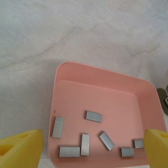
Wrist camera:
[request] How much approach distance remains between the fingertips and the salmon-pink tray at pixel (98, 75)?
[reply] approximately 13.5 cm
